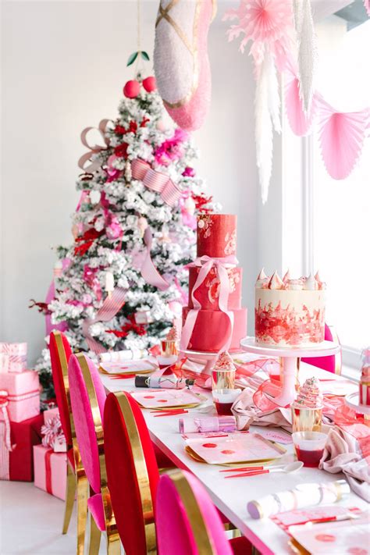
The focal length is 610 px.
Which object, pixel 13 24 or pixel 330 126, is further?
pixel 13 24

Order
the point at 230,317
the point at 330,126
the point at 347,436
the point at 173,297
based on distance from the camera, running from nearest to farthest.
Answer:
the point at 347,436 < the point at 230,317 < the point at 330,126 < the point at 173,297

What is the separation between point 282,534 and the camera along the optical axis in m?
0.95

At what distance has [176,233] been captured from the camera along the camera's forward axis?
128 inches

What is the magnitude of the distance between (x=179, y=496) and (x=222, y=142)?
3619 millimetres

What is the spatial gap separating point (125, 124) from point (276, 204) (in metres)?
1.11

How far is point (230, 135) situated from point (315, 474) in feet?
10.6

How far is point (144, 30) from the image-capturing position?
4.03 m

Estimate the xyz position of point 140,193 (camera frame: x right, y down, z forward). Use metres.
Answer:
(-0.23, -0.44, 3.13)

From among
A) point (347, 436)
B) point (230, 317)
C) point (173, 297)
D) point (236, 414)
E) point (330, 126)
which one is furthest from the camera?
point (173, 297)

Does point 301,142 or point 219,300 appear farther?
point 301,142

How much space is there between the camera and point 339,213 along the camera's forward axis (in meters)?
3.45

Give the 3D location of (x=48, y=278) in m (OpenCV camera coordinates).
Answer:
(-0.90, 0.01, 3.98)

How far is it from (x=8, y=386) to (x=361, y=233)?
2037 mm

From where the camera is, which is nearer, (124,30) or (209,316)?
(209,316)

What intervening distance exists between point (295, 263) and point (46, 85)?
6.42 feet

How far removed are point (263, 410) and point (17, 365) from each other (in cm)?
193

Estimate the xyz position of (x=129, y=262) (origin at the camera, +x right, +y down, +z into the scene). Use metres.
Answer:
(-0.29, -0.08, 3.19)

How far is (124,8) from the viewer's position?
4.02 m

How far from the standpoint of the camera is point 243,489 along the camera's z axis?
113cm

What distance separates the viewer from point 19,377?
124 inches

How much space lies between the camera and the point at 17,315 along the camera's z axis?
3.94 metres

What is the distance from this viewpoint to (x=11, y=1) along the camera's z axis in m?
3.87
